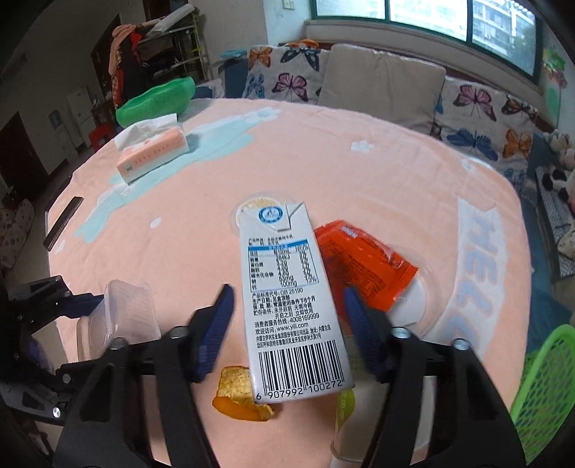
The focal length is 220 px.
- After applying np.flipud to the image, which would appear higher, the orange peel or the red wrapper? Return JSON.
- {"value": "the orange peel"}
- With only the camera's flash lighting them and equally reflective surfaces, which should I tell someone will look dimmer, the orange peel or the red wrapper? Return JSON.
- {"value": "the red wrapper"}
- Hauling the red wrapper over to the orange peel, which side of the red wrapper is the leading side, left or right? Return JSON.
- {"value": "left"}
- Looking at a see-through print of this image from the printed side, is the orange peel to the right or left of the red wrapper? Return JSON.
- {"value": "left"}
